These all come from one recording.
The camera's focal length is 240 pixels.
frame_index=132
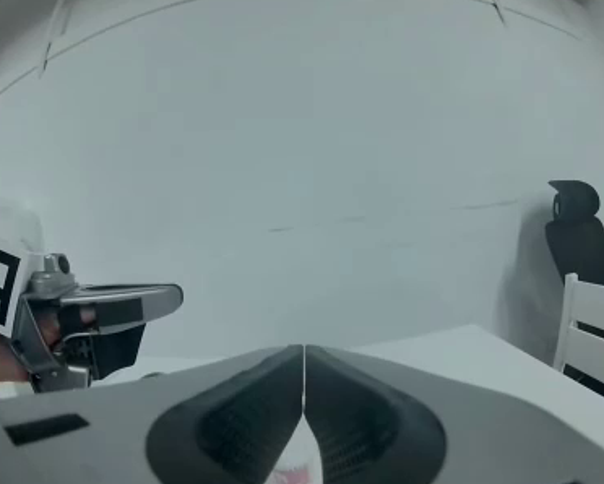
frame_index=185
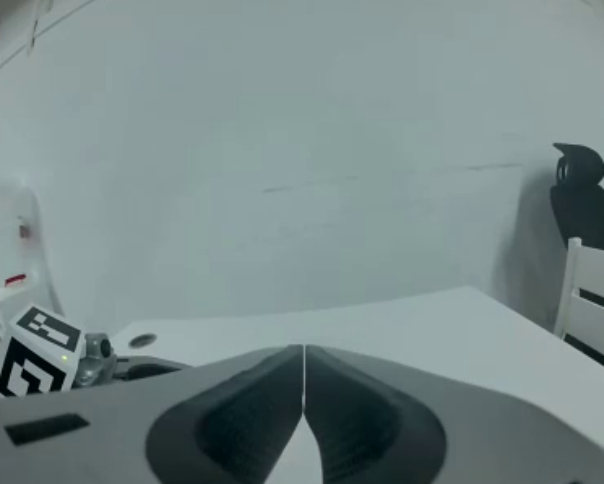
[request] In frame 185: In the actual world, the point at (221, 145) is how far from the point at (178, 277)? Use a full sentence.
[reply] The distance separating the point at (221, 145) and the point at (178, 277) is roughly 49.2 centimeters.
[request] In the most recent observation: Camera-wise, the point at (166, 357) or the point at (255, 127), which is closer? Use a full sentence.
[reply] Between the point at (166, 357) and the point at (255, 127), the one closer to the camera is the point at (166, 357).
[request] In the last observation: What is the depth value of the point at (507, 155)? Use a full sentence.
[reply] Along the camera's viewing axis, the point at (507, 155) is 73.8 centimeters out.
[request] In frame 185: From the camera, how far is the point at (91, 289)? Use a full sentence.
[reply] The distance between the lens and the point at (91, 289) is 86.8 centimeters.
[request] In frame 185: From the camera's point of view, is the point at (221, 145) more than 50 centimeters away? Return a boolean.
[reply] true
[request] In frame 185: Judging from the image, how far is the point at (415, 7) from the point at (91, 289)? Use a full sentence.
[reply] distance from the point at (415, 7) to the point at (91, 289) is roughly 174.3 centimeters
